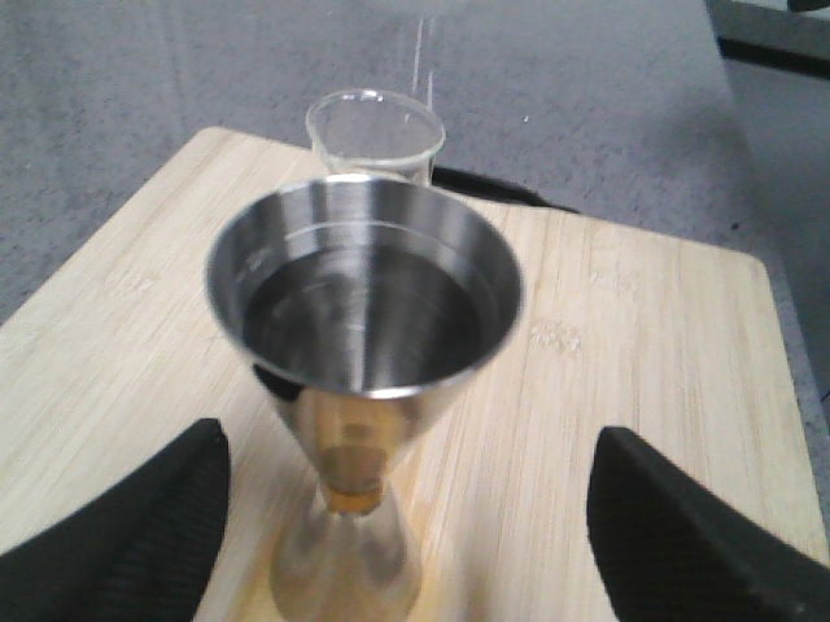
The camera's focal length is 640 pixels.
[request] If the camera were level and pointing due north, would the bamboo cutting board at (646, 333) be toward the east or west?
[reply] east
[request] In a left-to-right mirrored copy of this picture, which half holds the part of the bamboo cutting board at (646, 333): left or right?
[reply] left
